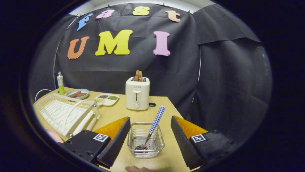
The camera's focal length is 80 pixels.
(1) Measure how far the worktop at pixel <129, 114> and the toaster at pixel <137, 93> are from each other. A rough figure will do.
Solution: About 0.13 metres.
(2) Quick one: depth of the toaster at pixel <137, 93>? A rough figure will do.
Solution: About 0.38 metres.
(3) What's the 3D distance point <148, 78> to point <155, 37>? A rough figure will do.
Solution: About 0.46 metres.
(4) What distance separates the worktop at pixel <129, 114> from the camera? A rough figure will do.
Solution: About 0.36 metres.
(5) If I'm looking through this camera, how far away is point <148, 78>? A rough figure will do.
Solution: About 0.74 metres.
(6) How far back from the lens is point <160, 36>? A rough figure will do.
Solution: About 0.66 metres.
(7) Which is more close to camera, point <215, 113> or point <155, 37>?
Solution: Point <215, 113>.
(8) How far away from the viewer does point <147, 51> sit? A rough figure will do.
Solution: About 0.68 metres.
